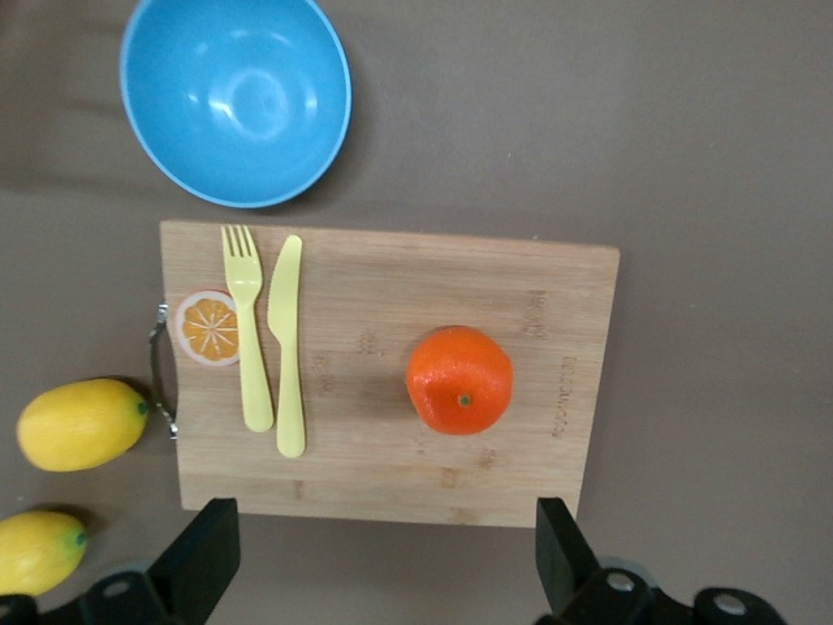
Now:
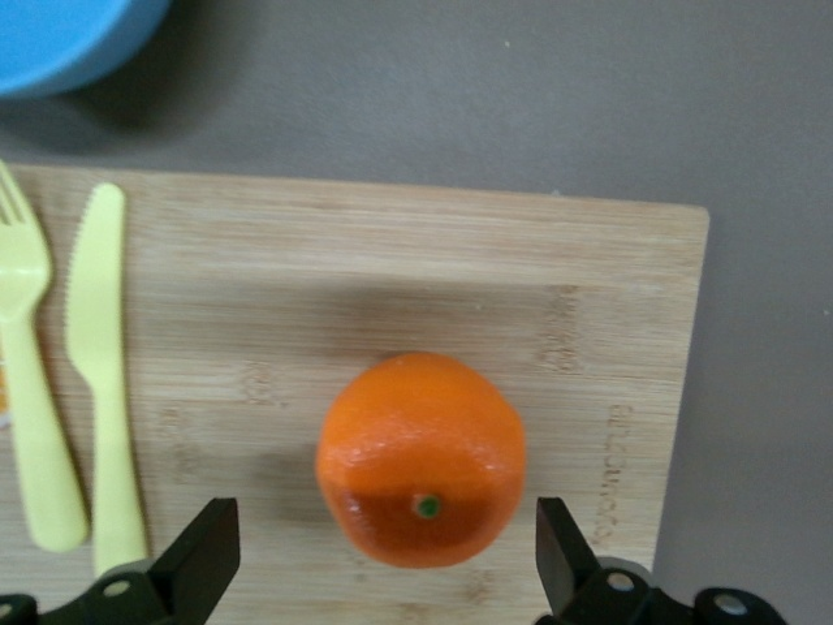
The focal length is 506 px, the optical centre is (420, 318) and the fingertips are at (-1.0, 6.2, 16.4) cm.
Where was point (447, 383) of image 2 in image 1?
[474, 342]
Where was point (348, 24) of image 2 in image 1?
[420, 144]
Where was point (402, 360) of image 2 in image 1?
[450, 330]
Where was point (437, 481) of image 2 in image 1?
[469, 389]
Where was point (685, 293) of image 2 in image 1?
[605, 295]
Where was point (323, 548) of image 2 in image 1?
[400, 435]
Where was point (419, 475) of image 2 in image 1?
[461, 386]
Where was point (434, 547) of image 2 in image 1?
[467, 421]
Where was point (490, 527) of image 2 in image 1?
[495, 413]
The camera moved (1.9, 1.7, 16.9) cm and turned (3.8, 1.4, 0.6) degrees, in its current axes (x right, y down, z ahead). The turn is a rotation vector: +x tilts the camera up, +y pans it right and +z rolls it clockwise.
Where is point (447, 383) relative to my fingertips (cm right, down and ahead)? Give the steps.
Match in image 1: (474, 342)
Lens distortion: small, but the point shifts too little to triangulate reliably
Depth by eye ≈ 17.3 cm
Right of the camera = (x − centre x) × depth / focal length = (447 − 420) × 17.3 / 506 = 0.9 cm
Down from the camera = (y − centre y) × depth / focal length = (383 − 318) × 17.3 / 506 = 2.2 cm
Offset = (right, down, depth) − fingertips = (0.9, 2.2, 17.3) − (-1.0, 6.2, 16.4) = (1.9, -4.0, 0.9) cm
Between the fingers? no
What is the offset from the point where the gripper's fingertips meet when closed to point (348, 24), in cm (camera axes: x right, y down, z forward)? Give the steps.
Match in image 1: (420, 144)
Lens distortion: small
With the camera's turn undone = (420, 144) rotated by (-3.8, -1.4, -0.6) degrees = (406, 181)
Disparity in y = 181 − 24 = 157 px
Pixels from centre = 181 − 318 = -137 px
Depth = (focal length × move down − pixels from centre × move ahead) / disparity = (506 × 1.7 − (-137) × 16.9) / 157 = (860.2 − (-2315.3)) / 157 = 3175.5 / 157 = 20.2 cm
Right of the camera = (x − centre x) × depth / focal length = (348 − 420) × 20.2 / 506 = -2.9 cm
Down from the camera = (y − centre y) × depth / focal length = (24 − 318) × 20.2 / 506 = -11.7 cm
Offset = (right, down, depth) − fingertips = (-2.9, -11.7, 20.2) − (-1.0, 6.2, 16.4) = (-1.9, -17.9, 3.8) cm
Between the fingers? no
